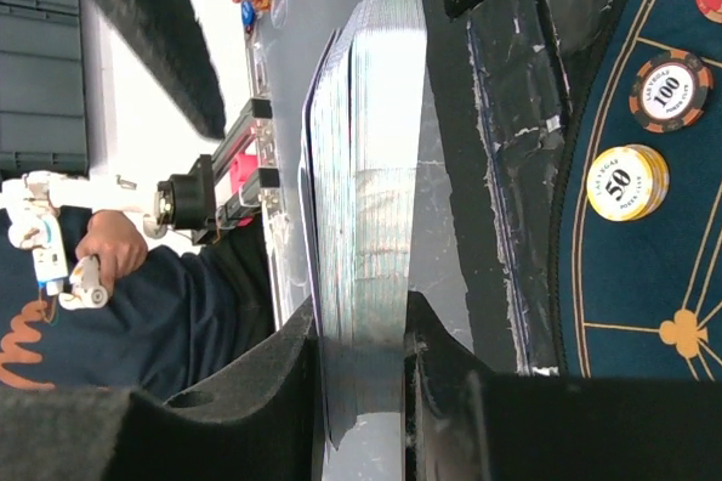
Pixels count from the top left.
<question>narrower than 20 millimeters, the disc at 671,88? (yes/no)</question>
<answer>No.</answer>
